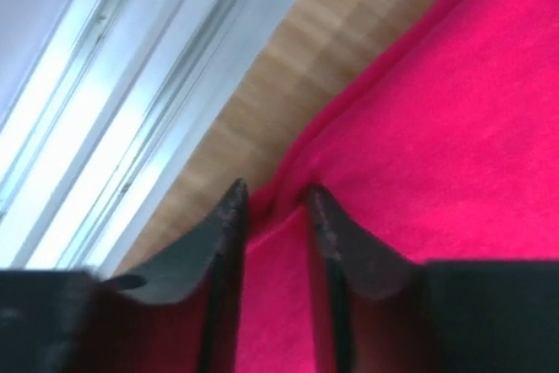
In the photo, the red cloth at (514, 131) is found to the right of the gripper.
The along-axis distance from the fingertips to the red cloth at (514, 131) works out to 21 millimeters.
